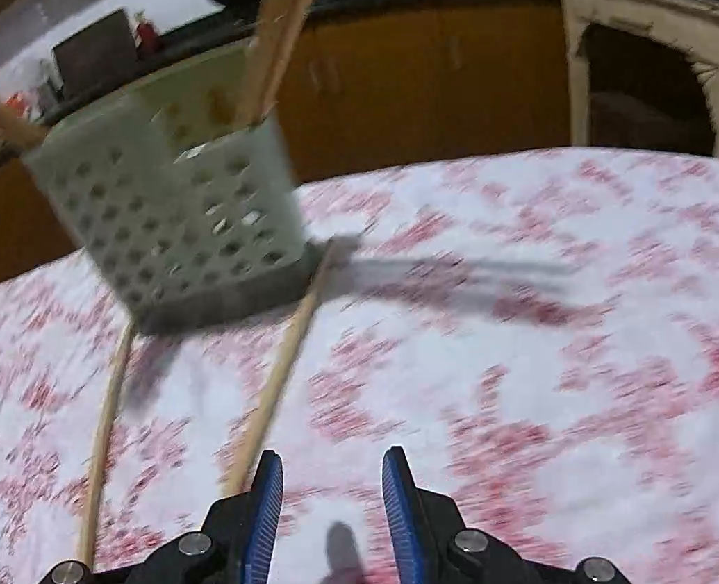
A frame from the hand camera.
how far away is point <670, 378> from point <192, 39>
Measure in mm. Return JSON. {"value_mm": 1762}
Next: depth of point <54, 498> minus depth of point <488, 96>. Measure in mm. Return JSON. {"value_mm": -1088}
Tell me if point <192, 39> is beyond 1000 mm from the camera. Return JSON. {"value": true}
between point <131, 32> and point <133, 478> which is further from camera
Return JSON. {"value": "point <131, 32>"}
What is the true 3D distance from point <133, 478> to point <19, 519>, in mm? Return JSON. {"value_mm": 88}
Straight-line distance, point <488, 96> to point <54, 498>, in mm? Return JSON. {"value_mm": 1447}
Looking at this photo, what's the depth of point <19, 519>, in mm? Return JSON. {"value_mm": 157}
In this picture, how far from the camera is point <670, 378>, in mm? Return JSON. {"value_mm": 161}
